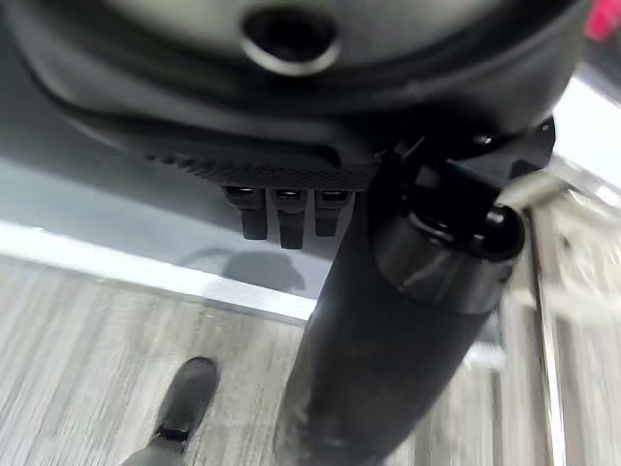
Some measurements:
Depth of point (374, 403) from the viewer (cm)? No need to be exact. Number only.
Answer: 7
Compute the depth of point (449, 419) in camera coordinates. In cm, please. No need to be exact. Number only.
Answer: 62
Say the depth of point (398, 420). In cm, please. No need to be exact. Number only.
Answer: 7
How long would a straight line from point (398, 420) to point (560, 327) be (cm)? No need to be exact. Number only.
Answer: 96
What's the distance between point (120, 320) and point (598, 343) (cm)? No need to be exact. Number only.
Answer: 116
